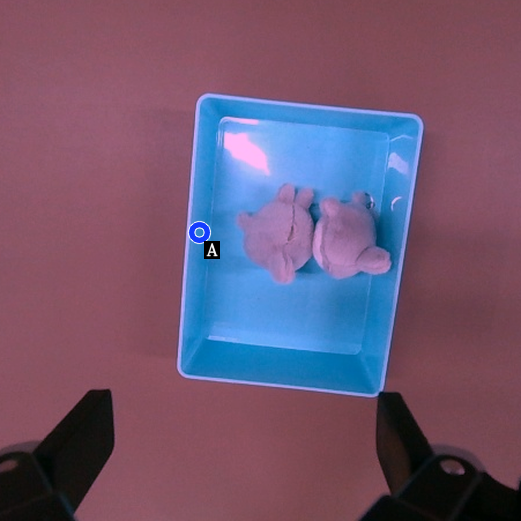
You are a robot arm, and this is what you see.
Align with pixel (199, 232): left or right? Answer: left
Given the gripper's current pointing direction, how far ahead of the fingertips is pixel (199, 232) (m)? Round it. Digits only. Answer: 0.38
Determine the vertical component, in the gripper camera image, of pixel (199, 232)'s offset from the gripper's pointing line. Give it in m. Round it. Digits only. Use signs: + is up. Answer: 0.05
